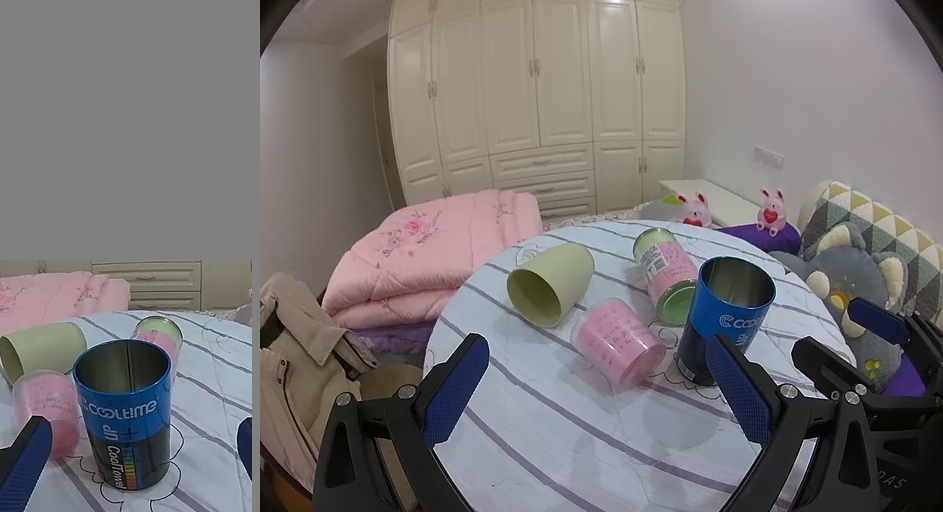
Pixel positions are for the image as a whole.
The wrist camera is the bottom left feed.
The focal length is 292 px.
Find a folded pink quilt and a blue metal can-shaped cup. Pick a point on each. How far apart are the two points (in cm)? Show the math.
Folded pink quilt: at (17, 310), depth ~ 108.0 cm
Blue metal can-shaped cup: at (125, 415), depth ~ 17.3 cm
Gap in the image plane ~ 52.7 cm
Depth gap = 108.0 - 17.3 = 90.7 cm
Total distance = sqrt(gap in the image plane**2 + depth gap**2) = sqrt(52.7**2 + 90.7**2) = 104.9 cm
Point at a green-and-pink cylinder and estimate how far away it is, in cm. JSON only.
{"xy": [158, 334], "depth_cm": 33.3}
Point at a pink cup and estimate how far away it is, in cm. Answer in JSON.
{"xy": [47, 405], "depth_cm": 24.1}
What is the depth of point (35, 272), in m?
2.09
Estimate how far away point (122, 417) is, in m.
0.17
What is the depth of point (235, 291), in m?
2.02
